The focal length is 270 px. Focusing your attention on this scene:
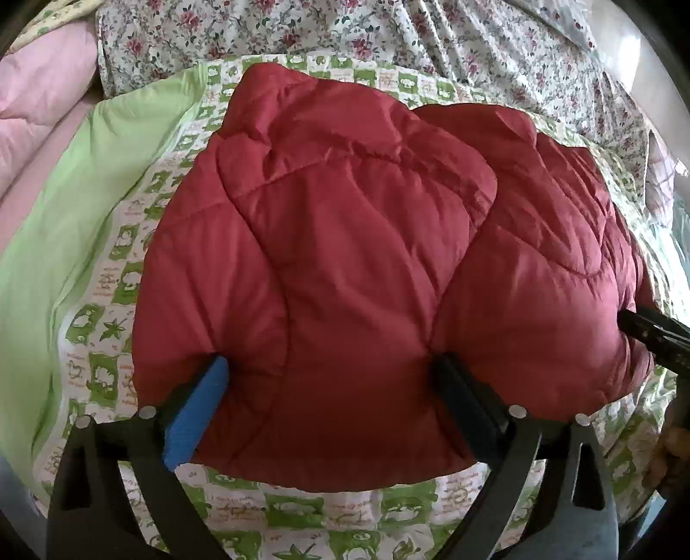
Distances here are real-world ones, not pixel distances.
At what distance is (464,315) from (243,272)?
0.097m

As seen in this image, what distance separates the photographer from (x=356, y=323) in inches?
3.90

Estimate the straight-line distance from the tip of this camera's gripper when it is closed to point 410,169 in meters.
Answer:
0.108

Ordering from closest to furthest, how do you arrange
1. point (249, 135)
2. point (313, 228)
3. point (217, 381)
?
point (217, 381) → point (313, 228) → point (249, 135)

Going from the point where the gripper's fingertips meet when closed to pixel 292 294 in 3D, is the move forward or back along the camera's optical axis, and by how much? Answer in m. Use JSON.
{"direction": "back", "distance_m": 0.025}

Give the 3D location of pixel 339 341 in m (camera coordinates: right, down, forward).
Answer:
(0.003, 0.023, 0.098)

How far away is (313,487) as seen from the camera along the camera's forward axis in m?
0.091

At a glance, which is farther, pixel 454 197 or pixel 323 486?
pixel 454 197

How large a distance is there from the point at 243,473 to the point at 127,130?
0.575m

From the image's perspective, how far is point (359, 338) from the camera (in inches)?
3.85

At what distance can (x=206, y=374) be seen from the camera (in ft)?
0.276

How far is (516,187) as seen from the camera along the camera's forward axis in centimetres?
13.6

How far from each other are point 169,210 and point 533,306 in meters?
0.188

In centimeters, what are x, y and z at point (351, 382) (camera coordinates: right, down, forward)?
(0.7, 3.8, 9.5)

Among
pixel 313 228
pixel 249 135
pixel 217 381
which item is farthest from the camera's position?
pixel 249 135

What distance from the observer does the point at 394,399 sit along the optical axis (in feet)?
0.307

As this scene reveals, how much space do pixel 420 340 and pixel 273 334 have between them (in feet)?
0.194

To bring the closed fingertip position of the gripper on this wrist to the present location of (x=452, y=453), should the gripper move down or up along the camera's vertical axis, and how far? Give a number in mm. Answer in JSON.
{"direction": "down", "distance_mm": 39}

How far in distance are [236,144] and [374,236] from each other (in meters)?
0.111

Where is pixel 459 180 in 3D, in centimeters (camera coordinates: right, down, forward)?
(7.3, -5.8, 13.3)

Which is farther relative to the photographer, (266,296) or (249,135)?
(249,135)

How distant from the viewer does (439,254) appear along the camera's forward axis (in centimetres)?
11.0

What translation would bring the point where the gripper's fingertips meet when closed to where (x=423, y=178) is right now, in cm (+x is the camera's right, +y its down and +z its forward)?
(5.1, -9.2, 0.3)

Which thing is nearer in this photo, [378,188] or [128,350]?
[378,188]

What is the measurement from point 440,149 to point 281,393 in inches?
6.75

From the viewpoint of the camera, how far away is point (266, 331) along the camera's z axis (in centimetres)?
10.2

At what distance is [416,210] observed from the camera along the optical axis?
0.387 ft
